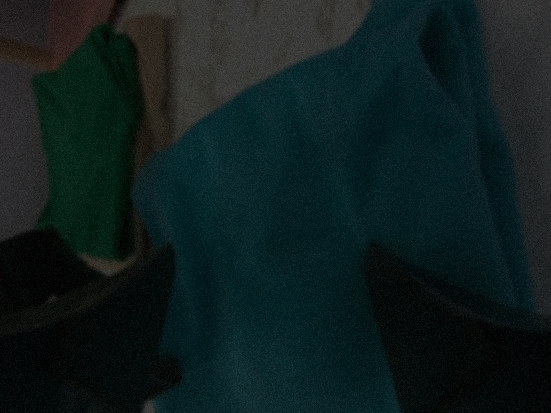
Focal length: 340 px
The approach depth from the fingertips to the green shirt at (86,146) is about 18.1cm.
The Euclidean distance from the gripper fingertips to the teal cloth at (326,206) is 3.3cm.
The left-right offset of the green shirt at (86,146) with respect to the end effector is 18.3cm left.
